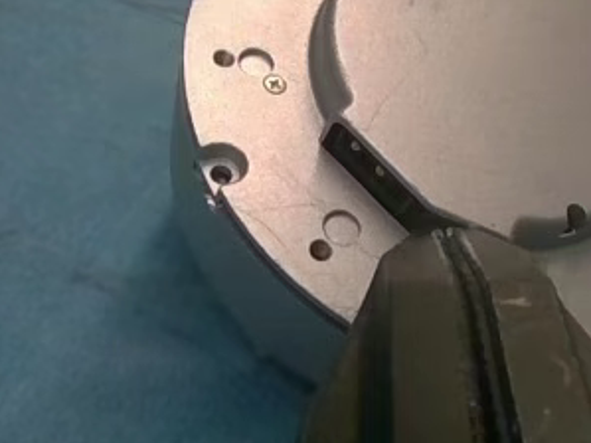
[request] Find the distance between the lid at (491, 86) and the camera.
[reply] 11.0cm.
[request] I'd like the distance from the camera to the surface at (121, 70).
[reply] 19.0cm.
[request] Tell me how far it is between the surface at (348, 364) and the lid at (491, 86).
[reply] 5.5cm.
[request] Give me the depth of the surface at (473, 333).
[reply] 6.9cm.
